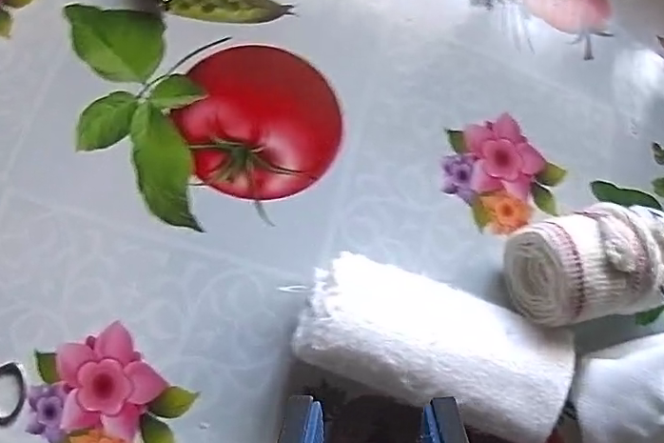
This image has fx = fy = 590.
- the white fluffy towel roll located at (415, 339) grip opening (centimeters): 4.3
